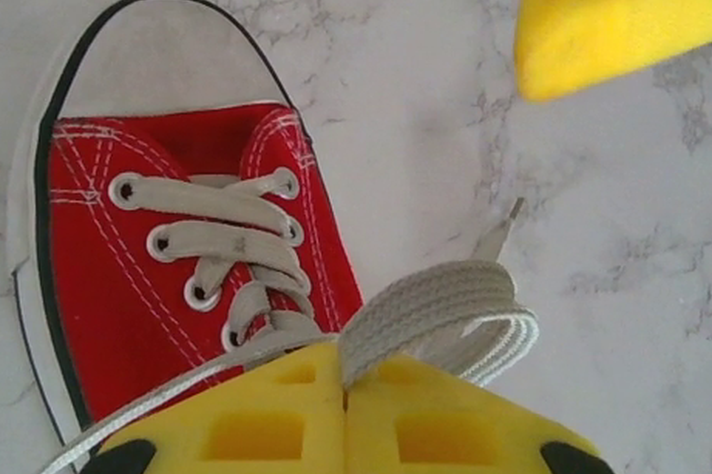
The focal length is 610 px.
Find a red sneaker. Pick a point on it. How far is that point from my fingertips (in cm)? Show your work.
Where the fingertips would meet: pixel (345, 377), depth ≈ 9.5 cm
Red sneaker: pixel (175, 233), depth ≈ 14.9 cm
Ahead = object depth - fingertip depth = 14.9 - 9.5 = 5.4 cm
Right of the fingertips ≈ -4.1 cm
Down from the fingertips ≈ -1.9 cm
Total distance = √(ahead² + right² + down²) = √(5.4² + (-4.1)² + (-1.9)²) = 7.0 cm
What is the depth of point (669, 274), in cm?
32.0
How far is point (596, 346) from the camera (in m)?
0.265
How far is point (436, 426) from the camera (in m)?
0.072
